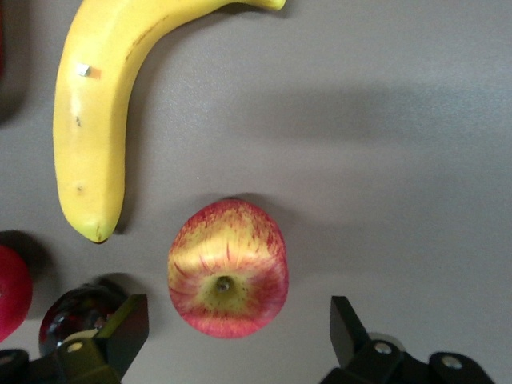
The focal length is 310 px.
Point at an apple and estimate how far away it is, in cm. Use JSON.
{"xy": [226, 264], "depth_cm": 15.3}
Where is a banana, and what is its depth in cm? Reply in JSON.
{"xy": [113, 34], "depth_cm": 15.5}
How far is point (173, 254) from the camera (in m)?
0.16
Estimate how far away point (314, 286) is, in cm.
22.7
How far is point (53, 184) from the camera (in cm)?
21.6
